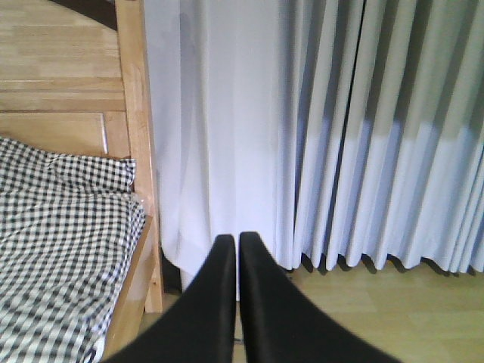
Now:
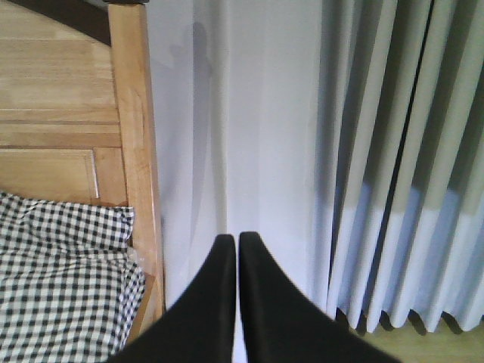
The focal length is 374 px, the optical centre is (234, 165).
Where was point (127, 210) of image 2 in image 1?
[130, 161]
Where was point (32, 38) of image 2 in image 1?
[56, 24]
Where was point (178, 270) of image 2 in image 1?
[171, 213]
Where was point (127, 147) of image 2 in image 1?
[130, 111]
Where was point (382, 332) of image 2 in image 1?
[340, 271]
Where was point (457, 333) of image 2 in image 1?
[401, 272]
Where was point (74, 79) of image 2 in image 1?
[88, 57]
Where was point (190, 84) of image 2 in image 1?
[178, 62]
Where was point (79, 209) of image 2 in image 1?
[93, 160]
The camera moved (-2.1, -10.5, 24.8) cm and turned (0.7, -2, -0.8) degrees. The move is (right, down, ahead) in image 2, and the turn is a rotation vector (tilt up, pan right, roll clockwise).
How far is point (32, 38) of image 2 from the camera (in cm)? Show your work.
Same point in image 1: (56, 24)
Lens distortion: small
Corrected for the turn = (56, 24) rotated by (-0.7, 2, 0.8) degrees = (74, 29)
Disparity in x = 74 - 32 = 42 px
Pixels from centre = 74 - 234 = -160 px
Depth = (focal length · move right - pixels from centre · move ahead) / disparity = (374 · (-2.1) - (-160) · 24.8) / 42 = (-785.4 - (-3968)) / 42 = 3182.6 / 42 = 75.8 cm
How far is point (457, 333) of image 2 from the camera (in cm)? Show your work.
Same point in image 1: (401, 272)
Lens distortion: small
Corrected for the turn = (401, 272) rotated by (-0.7, 2, 0.8) degrees = (416, 281)
Disparity in y = 281 - 333 = -52 px
Pixels from centre = 281 - 165 = 116 px
Depth = (focal length · move down - pixels from centre · move ahead) / disparity = (374 · (-10.5) - 116 · 24.8) / (-52) = (-3927 - 2876.8) / (-52) = -6803.8 / (-52) = 130.8 cm
